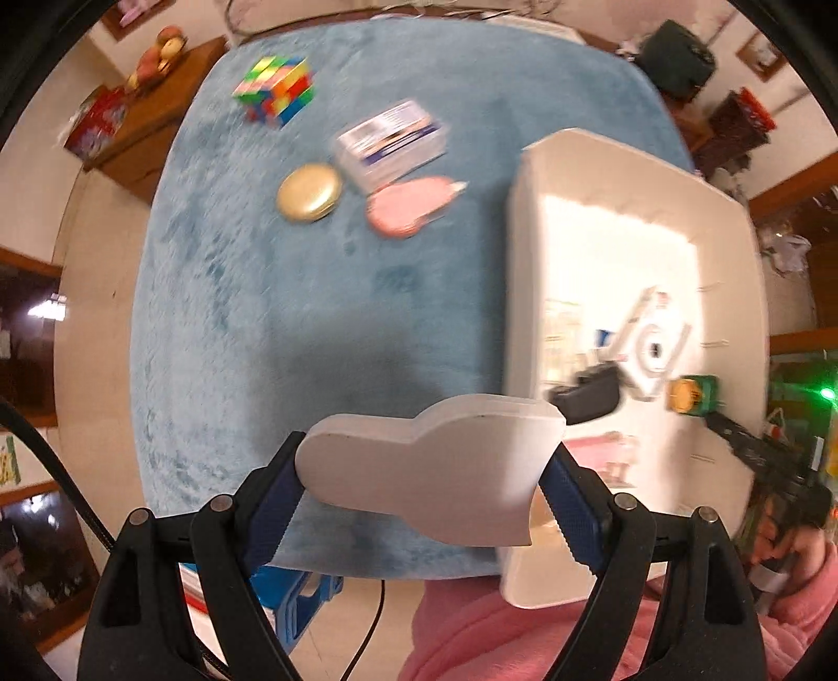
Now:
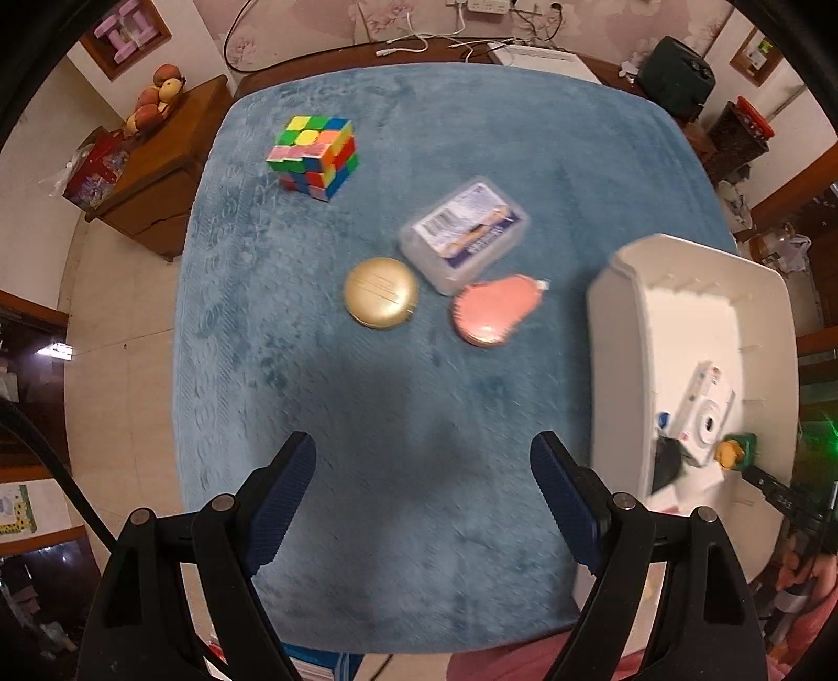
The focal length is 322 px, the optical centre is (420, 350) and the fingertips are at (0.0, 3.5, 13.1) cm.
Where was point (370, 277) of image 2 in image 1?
[301, 180]
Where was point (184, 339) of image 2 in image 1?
[150, 245]
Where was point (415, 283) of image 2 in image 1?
[339, 185]
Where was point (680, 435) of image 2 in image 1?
[617, 356]
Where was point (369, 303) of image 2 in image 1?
[296, 200]
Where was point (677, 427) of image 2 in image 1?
[616, 349]
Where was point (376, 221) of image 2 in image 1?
[318, 140]
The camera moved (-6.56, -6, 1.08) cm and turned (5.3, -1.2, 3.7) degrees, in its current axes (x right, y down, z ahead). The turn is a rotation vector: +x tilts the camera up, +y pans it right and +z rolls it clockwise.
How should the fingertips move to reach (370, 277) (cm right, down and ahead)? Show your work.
Match in image 1: (301, 180)
Lens distortion: too large to triangulate
Depth ≈ 22.4 cm
Right of the camera = (x - centre x) · depth / focal length = (370 - 420) · 22.4 / 322 = -3.5 cm
Down from the camera = (y - centre y) · depth / focal length = (277 - 350) · 22.4 / 322 = -5.1 cm
From the fingertips = (right, down, depth) - fingertips = (-3.5, -5.1, 22.4) - (0.0, 3.5, 13.1) = (-3.5, -8.6, 9.3) cm
Is that point where the fingertips would close? no
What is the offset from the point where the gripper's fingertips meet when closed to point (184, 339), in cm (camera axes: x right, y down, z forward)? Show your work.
Match in image 1: (150, 245)
Lens distortion: too large to triangulate
Depth ≈ 24.2 cm
Right of the camera ≈ -22.1 cm
Down from the camera ≈ -1.0 cm
From the fingertips = (right, down, depth) - fingertips = (-22.1, -1.0, 24.2) - (0.0, 3.5, 13.1) = (-22.1, -4.5, 11.1) cm
Is that point where the fingertips would close? no
